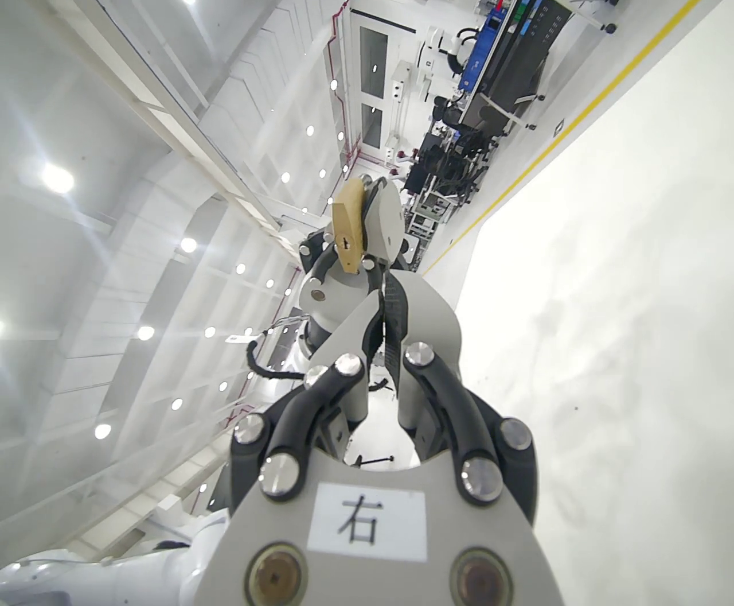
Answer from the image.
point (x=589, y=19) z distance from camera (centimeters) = 166.6
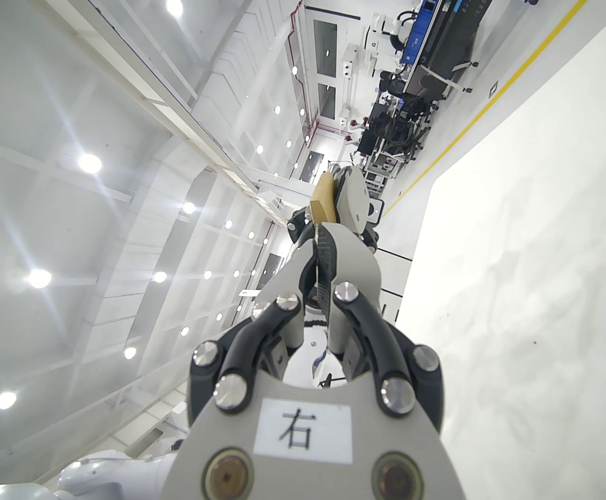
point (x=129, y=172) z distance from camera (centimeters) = 339.6
